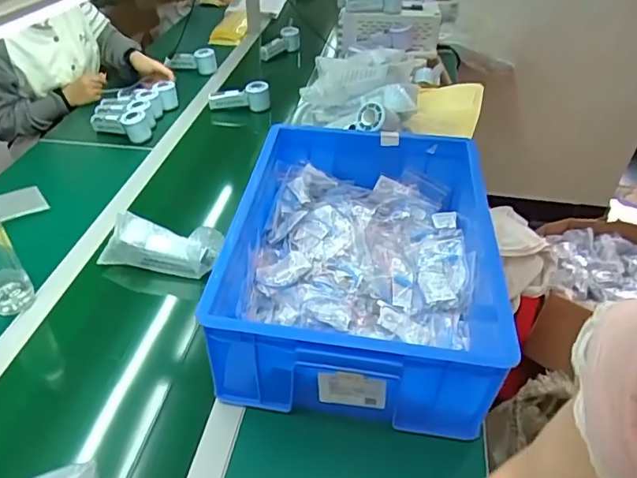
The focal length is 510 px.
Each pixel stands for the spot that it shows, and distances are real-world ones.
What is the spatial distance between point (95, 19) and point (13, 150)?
0.442m

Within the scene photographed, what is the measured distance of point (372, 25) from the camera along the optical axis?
1.332 metres

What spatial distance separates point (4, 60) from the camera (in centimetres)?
115.7

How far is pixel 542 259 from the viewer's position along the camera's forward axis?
3.488 ft

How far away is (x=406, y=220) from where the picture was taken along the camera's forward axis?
839 millimetres

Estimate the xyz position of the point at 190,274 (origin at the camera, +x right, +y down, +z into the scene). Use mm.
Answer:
(-213, 60, 835)

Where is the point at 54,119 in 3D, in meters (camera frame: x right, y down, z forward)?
(-0.699, -0.316, 1.305)

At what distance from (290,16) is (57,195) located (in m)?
0.865

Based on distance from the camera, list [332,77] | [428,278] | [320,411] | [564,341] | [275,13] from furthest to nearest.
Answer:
[275,13], [564,341], [332,77], [428,278], [320,411]

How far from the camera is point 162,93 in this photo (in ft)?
3.992

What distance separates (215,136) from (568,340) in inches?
39.81

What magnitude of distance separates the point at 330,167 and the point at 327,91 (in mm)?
177

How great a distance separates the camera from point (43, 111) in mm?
1276

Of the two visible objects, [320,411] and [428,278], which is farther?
[428,278]

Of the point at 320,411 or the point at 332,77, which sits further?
the point at 332,77

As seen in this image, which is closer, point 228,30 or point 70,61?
point 70,61

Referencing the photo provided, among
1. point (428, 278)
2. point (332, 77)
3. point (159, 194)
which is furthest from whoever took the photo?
point (159, 194)

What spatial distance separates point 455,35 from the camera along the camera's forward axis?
4.644 feet

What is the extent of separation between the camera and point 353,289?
2.405 feet

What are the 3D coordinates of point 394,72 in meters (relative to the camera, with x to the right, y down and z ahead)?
(0.149, -0.331, 1.030)

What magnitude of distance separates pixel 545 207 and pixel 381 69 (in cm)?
121.8

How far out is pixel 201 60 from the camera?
1.420 meters

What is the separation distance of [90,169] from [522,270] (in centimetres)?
100.8
